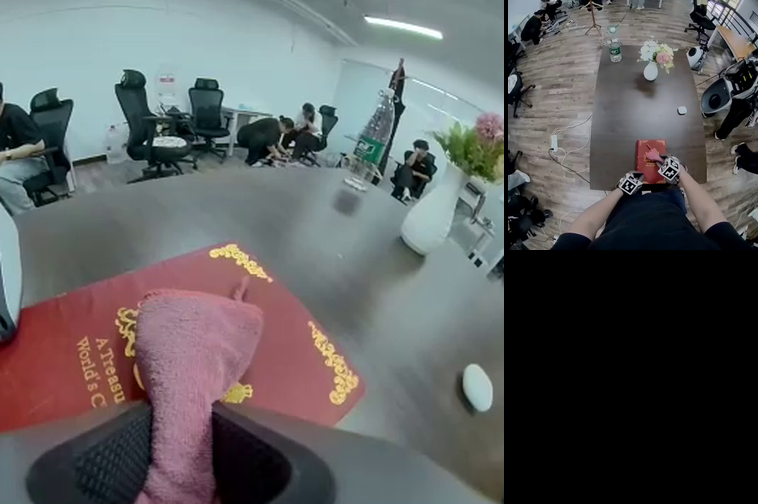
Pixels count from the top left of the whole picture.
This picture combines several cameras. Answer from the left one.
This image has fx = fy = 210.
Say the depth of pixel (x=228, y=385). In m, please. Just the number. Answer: 0.094
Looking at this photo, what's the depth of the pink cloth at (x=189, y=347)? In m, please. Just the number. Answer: 0.094
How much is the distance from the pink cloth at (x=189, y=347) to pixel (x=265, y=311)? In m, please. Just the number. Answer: 0.075
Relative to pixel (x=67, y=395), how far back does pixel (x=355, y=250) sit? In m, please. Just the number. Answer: 0.313
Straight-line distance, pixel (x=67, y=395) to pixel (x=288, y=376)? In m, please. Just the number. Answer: 0.135
